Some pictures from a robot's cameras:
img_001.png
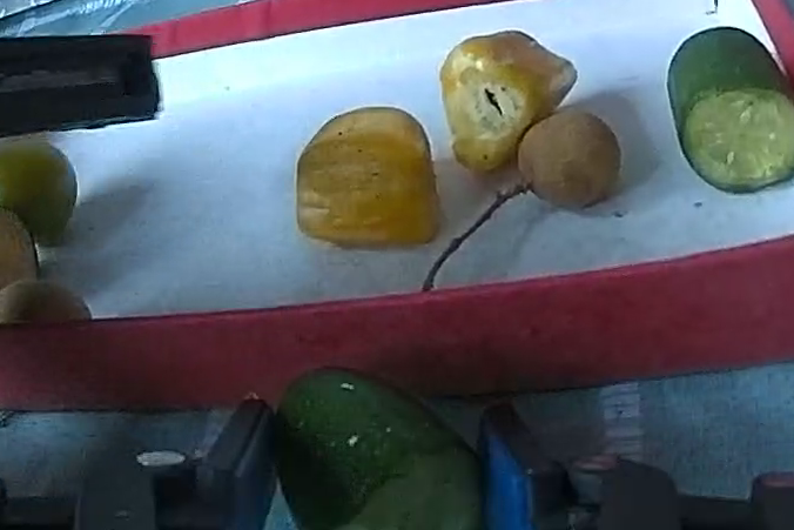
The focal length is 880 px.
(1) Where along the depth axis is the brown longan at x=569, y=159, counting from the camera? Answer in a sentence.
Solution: The camera is 22.3 cm from the brown longan at x=569, y=159.
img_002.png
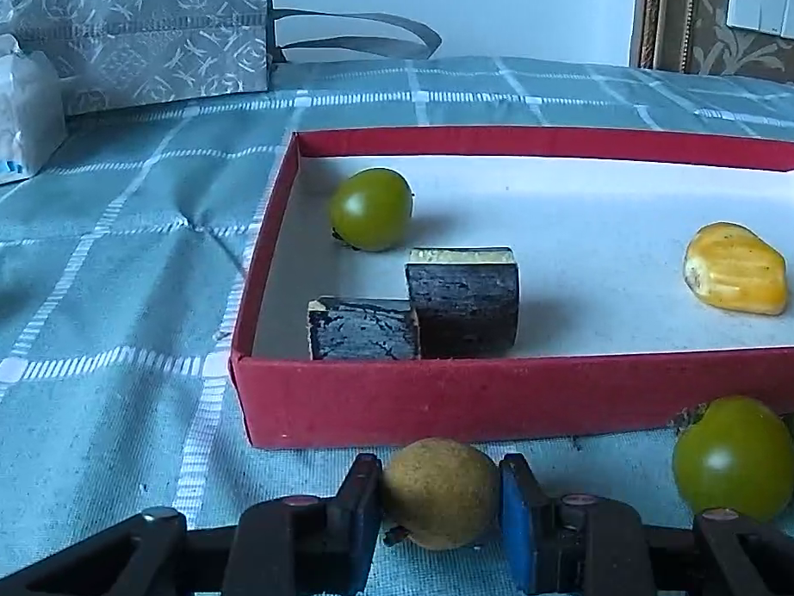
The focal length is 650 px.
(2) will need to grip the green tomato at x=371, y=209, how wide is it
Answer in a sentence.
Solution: That'd be about 3.5 cm.
